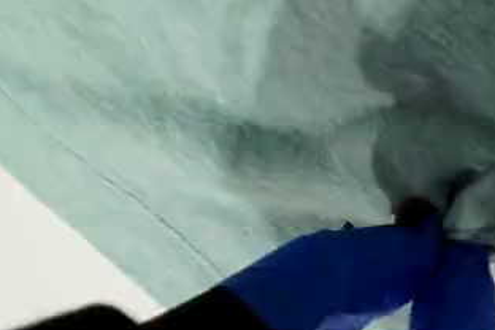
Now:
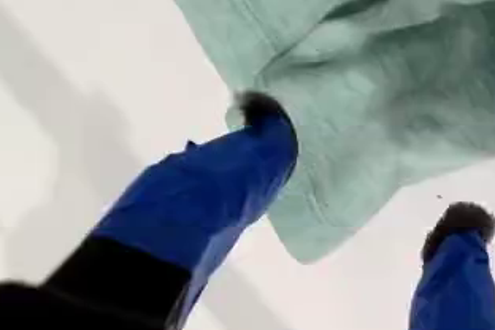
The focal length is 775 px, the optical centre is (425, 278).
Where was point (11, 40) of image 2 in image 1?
out of view
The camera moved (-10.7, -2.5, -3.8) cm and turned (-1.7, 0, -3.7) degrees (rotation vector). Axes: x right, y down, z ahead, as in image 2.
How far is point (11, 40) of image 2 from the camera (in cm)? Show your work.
Match in image 1: out of view, so can't triangulate
Depth: about 28.2 cm
